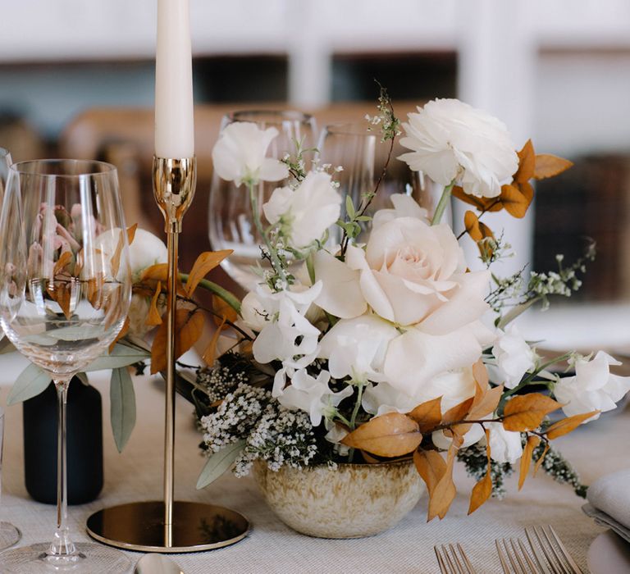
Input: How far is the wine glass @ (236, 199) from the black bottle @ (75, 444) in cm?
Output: Approx. 24.2cm
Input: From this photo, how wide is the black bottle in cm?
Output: Approx. 5.1cm
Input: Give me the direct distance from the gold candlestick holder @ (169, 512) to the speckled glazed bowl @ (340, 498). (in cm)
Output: Approx. 11.1cm
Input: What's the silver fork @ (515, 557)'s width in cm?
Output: Approx. 2.0cm
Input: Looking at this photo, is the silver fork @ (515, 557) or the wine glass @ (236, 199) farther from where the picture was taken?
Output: The wine glass
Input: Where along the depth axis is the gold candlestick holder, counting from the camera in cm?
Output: Approx. 95.6cm
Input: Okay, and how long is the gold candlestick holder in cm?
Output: Approx. 24.6cm
